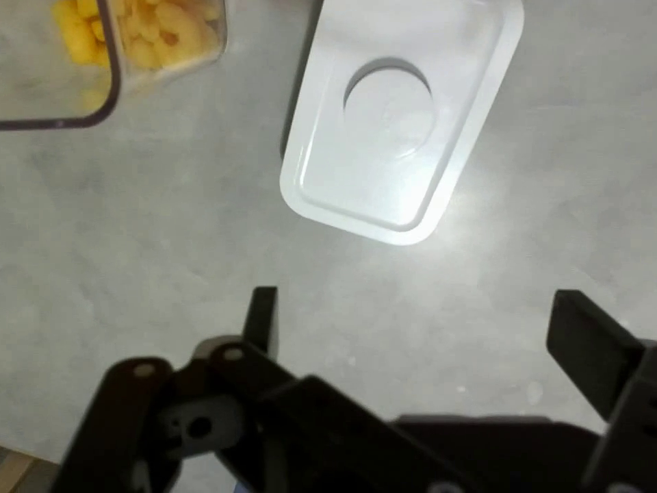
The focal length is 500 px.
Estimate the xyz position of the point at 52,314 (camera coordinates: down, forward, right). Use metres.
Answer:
(0.061, 0.445, -0.246)

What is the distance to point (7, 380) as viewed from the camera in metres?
0.49

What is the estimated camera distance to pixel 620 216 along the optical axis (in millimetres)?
341

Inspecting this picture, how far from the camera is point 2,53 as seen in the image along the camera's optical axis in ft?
1.12

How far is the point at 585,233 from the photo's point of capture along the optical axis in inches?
13.79

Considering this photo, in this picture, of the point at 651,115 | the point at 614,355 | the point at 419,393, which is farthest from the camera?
the point at 419,393

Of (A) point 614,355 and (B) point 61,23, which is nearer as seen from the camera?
(A) point 614,355

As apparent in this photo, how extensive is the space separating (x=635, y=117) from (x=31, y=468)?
25.52 inches

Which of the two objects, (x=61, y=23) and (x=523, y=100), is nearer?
(x=61, y=23)

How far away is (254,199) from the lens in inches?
14.55

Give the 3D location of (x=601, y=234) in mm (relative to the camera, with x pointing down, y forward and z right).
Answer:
(-8, 349, 189)

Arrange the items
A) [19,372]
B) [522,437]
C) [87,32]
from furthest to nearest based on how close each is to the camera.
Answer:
[19,372], [87,32], [522,437]

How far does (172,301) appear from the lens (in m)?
0.42

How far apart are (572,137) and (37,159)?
0.38 meters

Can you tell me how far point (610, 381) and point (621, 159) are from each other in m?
0.24

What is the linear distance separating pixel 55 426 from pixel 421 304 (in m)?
0.40

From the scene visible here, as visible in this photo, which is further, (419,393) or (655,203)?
(419,393)

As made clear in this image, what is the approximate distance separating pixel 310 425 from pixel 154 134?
31.6cm

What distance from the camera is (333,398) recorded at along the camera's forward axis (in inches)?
3.63

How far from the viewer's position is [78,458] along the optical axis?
8.3 cm

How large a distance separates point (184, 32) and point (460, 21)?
0.520ft

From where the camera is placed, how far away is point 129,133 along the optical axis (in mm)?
358

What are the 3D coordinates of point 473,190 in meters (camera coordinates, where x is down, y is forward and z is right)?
(-0.039, 0.345, 0.099)
